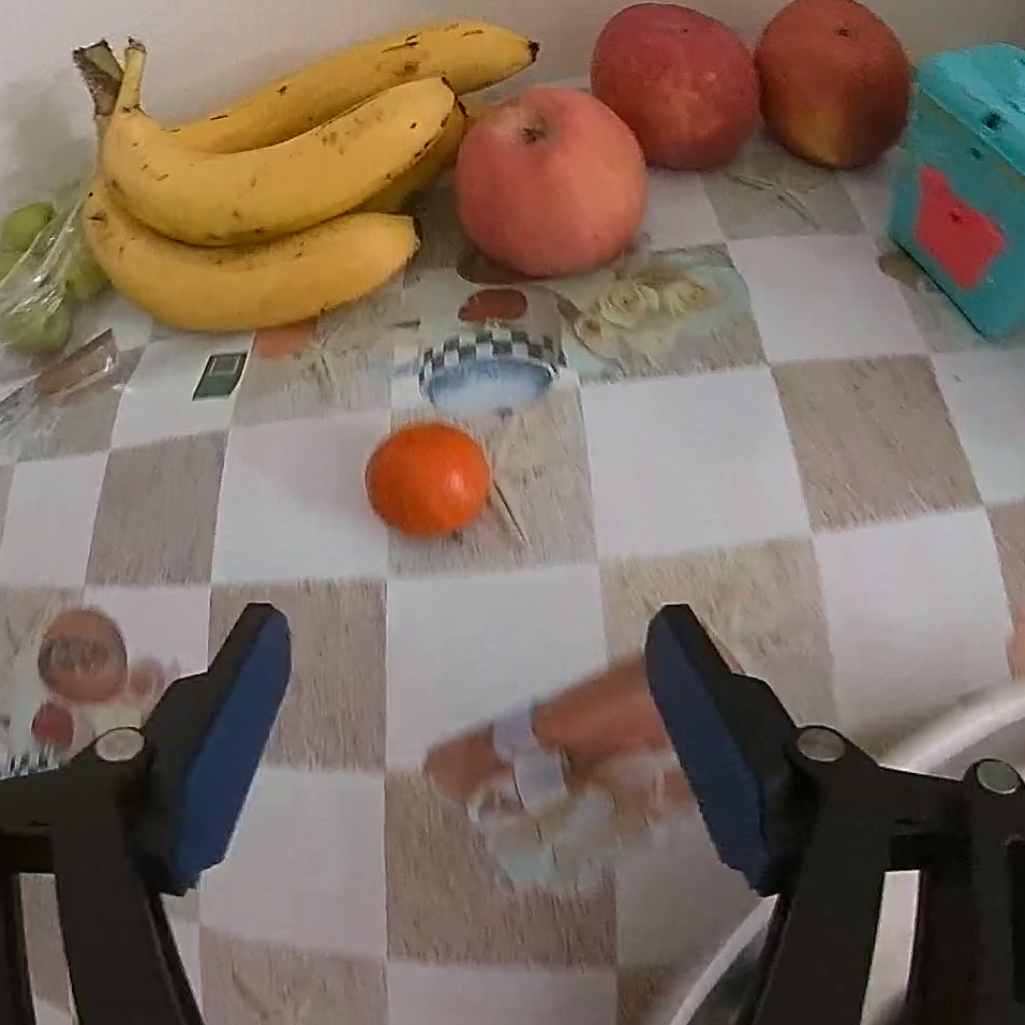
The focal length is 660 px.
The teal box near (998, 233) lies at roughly 15.8 cm from the camera.
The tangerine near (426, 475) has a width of 3.7 cm.
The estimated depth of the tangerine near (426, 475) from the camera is 18.7 cm.
